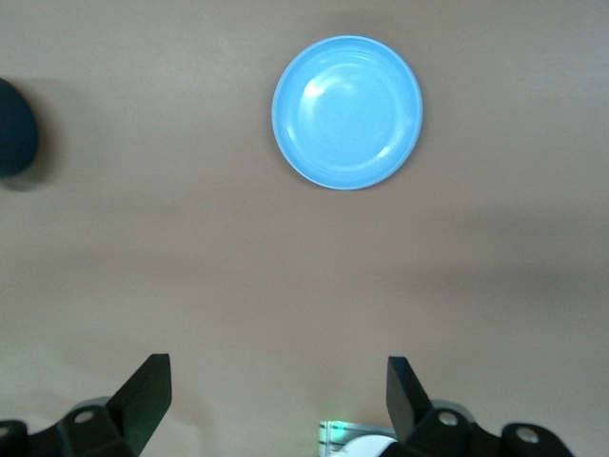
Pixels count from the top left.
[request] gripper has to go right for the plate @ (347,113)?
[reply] Yes.
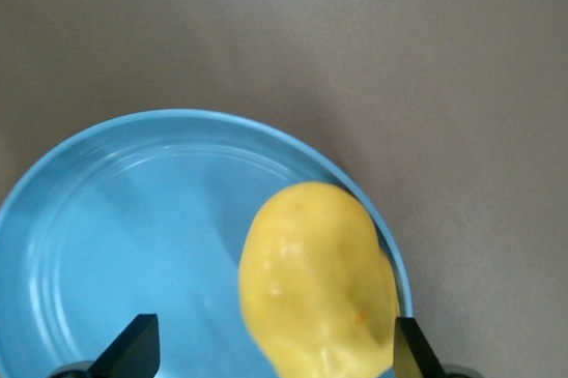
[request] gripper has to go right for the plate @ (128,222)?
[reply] No.
